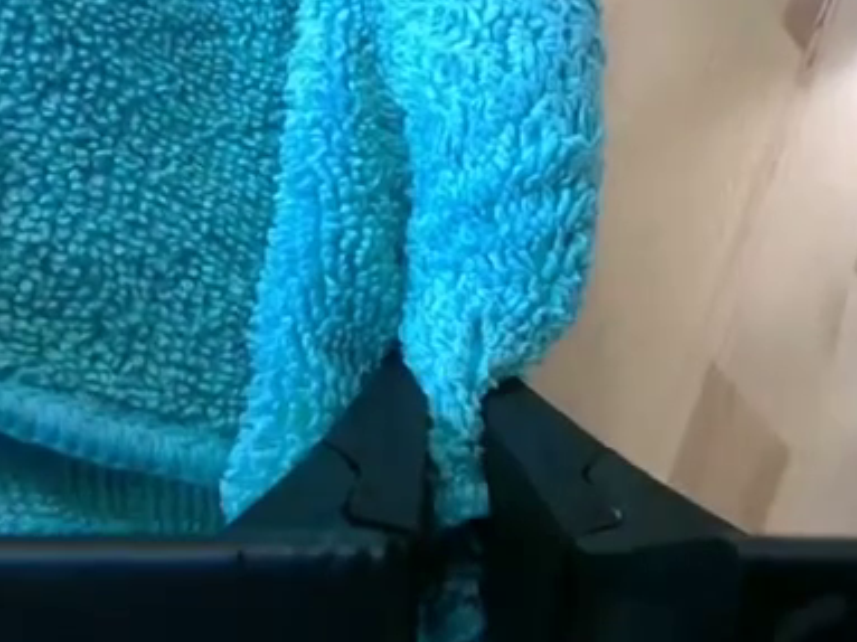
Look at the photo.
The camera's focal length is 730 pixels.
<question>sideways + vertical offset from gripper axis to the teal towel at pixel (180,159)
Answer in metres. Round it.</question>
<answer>left: 0.04 m / up: 0.03 m</answer>
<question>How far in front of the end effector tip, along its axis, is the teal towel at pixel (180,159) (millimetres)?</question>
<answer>12 mm</answer>
